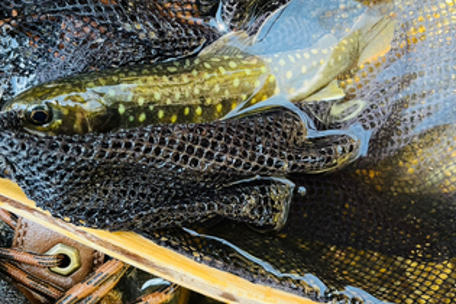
### How far does the fish lie from the point of view of this shot? (in mm)
367

### Less than 540 mm between the lens and the spot at pixel (226, 34)?
Yep.

### How far does the camera sit from the spot at pixel (411, 26)? (in mm)
416

### So how far away from us is the spot at pixel (407, 10) in this picture? (in mm)
414

